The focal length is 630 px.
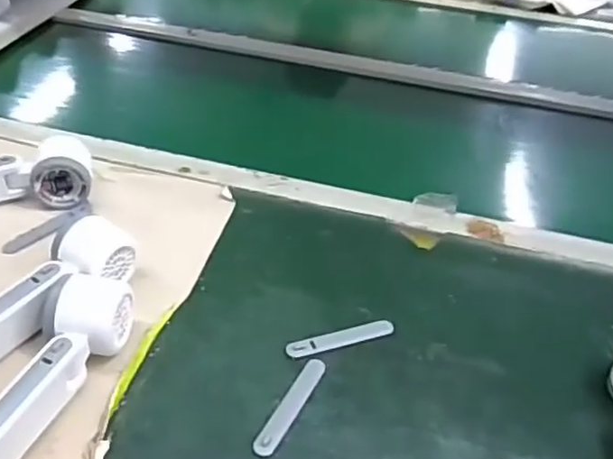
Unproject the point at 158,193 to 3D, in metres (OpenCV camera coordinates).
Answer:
(-0.155, -0.038, 0.644)

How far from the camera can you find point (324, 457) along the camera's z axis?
0.44m

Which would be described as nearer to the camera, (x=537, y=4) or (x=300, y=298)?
(x=300, y=298)

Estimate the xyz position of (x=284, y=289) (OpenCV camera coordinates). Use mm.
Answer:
(-20, 53, 564)

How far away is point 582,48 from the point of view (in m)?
1.92

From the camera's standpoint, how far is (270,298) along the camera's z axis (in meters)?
0.55

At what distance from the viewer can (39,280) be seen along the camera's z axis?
477mm

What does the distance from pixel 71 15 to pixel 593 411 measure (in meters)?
0.94

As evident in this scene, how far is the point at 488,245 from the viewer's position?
63.5 centimetres

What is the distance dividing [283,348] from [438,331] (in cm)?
13.4

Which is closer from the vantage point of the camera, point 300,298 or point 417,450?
point 417,450

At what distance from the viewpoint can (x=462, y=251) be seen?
625 mm

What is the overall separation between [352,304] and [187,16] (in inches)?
41.47

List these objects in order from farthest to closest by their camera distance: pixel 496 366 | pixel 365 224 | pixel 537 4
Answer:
pixel 537 4 > pixel 365 224 > pixel 496 366

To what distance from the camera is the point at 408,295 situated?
0.57 meters

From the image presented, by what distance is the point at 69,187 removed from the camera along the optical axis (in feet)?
1.99

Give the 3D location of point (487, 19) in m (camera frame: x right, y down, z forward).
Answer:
(0.346, -0.406, 1.248)

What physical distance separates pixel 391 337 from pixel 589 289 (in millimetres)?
199

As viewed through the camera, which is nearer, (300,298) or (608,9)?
(300,298)

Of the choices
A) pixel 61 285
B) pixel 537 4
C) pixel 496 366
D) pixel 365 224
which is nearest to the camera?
pixel 61 285

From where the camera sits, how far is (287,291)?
56.1cm

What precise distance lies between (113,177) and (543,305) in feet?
1.45

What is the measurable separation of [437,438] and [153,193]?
1.187 ft
